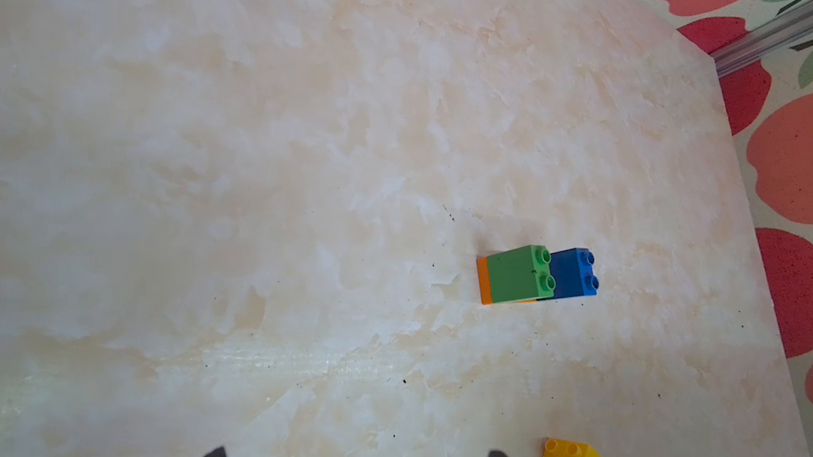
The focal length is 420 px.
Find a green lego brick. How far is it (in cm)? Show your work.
Location: (519, 278)
Edges: (489, 278), (549, 270)
Size in the image = sqrt((549 - 489)**2 + (278 - 270)**2) = 61 px
Actual size ~ 3.9 cm
Distance from the camera = focal length * actual size / size in the image = 420 * 3.9 / 61 = 26.9 cm
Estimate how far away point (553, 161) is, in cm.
38.7
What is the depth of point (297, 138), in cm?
25.4
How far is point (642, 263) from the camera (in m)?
0.425
